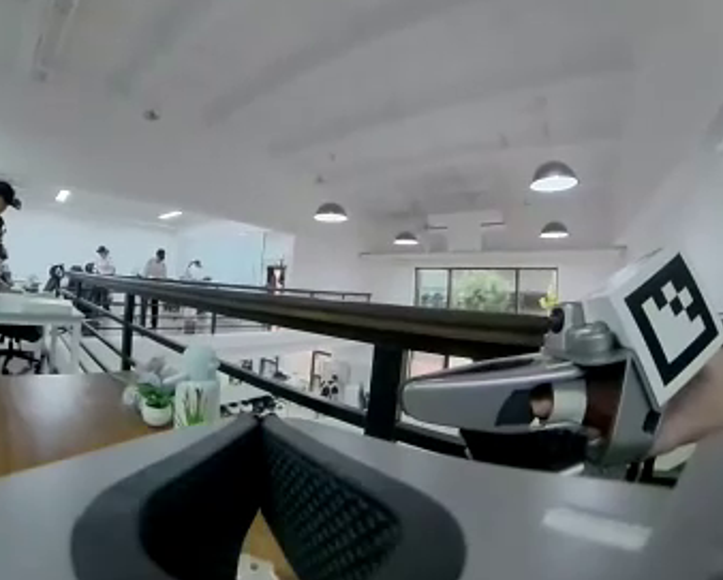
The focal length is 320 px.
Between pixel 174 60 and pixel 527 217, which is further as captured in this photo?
pixel 527 217

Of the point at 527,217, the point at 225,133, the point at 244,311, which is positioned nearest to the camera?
the point at 244,311

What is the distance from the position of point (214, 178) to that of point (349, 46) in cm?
280.9

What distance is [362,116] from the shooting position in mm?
4093

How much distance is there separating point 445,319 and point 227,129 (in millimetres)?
4877

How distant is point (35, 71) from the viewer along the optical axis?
184.5 centimetres

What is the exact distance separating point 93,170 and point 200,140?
1.679m

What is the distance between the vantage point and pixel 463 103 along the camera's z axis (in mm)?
3792

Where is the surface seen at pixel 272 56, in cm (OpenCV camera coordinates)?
(-80.6, -253.6, 289.9)

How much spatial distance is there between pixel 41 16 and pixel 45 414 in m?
3.504

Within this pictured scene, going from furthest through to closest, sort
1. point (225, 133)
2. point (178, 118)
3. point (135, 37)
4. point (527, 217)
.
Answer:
1. point (527, 217)
2. point (225, 133)
3. point (178, 118)
4. point (135, 37)

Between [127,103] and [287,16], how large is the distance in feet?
8.011

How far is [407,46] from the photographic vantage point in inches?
114.21

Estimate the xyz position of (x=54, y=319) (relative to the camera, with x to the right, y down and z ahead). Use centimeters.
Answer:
(-170.3, 21.4, 128.0)

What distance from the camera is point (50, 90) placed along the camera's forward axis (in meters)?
2.128

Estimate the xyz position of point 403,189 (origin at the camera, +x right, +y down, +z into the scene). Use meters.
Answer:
(0.835, -1.870, 6.096)

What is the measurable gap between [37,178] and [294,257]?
3.947 meters

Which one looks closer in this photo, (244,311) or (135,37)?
(244,311)

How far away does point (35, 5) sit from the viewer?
1.165 metres

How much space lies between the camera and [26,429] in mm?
351

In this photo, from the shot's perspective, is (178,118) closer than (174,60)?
No

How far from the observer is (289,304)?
2.368 feet

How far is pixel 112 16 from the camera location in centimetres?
174.6
